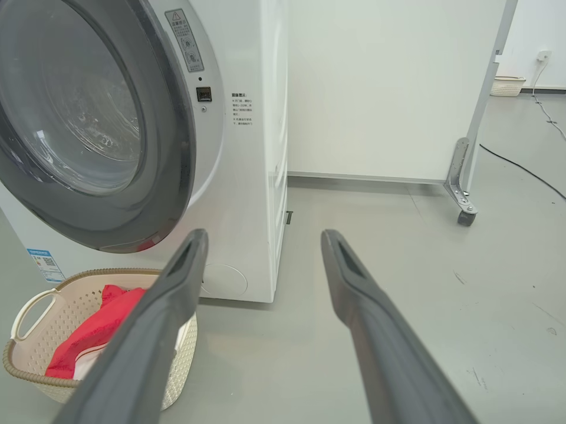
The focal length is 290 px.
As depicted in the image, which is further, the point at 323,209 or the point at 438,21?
the point at 323,209

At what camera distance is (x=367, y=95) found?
0.933 meters

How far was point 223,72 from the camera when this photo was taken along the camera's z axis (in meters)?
0.381

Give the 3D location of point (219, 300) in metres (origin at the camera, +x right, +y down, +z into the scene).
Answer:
(-0.149, 0.206, 0.667)

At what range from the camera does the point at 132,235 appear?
1.499 ft

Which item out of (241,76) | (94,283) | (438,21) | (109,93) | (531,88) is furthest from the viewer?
(531,88)

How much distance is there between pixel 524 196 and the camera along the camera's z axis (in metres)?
1.133

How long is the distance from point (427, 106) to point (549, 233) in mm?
535

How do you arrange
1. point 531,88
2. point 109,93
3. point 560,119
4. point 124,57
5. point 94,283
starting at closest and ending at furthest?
1. point 124,57
2. point 109,93
3. point 94,283
4. point 560,119
5. point 531,88

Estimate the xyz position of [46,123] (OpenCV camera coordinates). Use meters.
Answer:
(-0.426, -0.160, 0.474)

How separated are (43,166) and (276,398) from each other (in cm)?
57.8

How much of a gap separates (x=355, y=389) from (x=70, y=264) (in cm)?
64.7

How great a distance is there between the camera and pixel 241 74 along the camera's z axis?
382mm

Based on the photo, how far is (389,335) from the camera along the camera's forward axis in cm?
6.8

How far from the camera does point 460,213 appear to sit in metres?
0.956

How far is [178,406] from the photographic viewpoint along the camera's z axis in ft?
1.563

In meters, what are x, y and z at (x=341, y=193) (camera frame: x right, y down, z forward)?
(0.218, -0.072, 1.135)

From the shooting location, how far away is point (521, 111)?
7.049ft

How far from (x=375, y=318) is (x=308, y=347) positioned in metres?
0.567

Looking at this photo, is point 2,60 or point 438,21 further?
point 438,21

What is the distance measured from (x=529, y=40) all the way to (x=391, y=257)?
9.644ft

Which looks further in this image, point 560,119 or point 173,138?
point 560,119

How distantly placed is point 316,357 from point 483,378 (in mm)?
295
